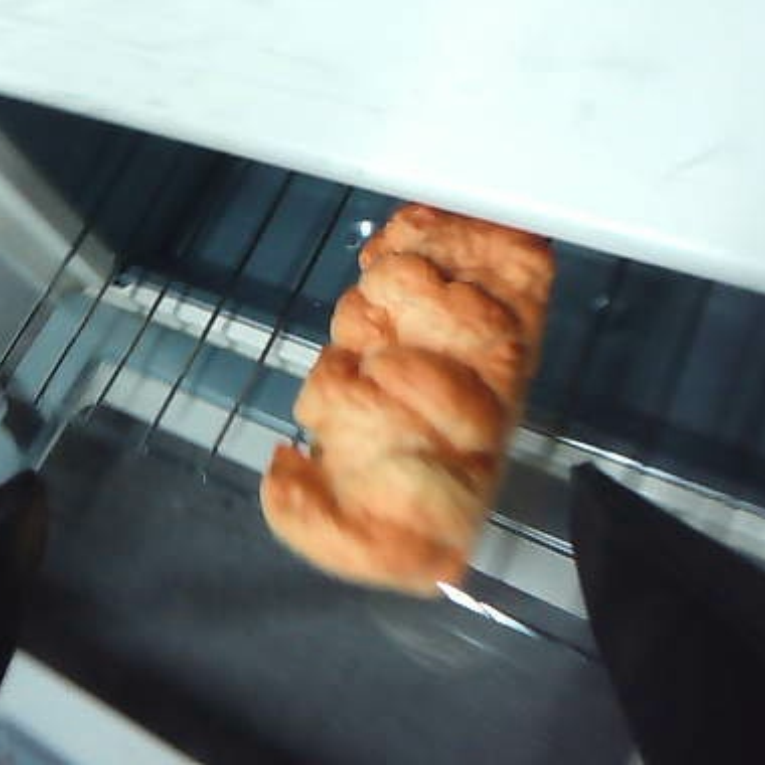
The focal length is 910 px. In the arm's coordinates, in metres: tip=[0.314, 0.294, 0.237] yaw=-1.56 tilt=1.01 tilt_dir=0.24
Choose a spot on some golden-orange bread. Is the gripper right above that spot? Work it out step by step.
Golden-orange bread: at (494, 256)
Where the gripper would land: (527, 732)
Error right in the image ≈ 0.022 m (measured in the arm's xy plane; from this camera angle, the point appears left of the landing spot)
Error up in the image ≈ 0.089 m
Image right, in the arm's axes = (cos(yaw), sin(yaw)) = (cos(-1.56), sin(-1.56)) = (0.011, -1.000)
Image up, in the arm's axes = (-sin(yaw), cos(yaw)) = (1.000, 0.011)
Move = error right × image right + error up × image up = 0.022 × (0.011, -1.000) + 0.089 × (1.000, 0.011) = (0.089, -0.021) m
New position = tip + move = (0.314, 0.294) + (0.089, -0.021) = (0.403, 0.273) m
Distance to move = √(0.089² + (-0.021)²) = 0.091 m
Lined up (within 0.02 m)? 0.091 ≥ 0.02, so no
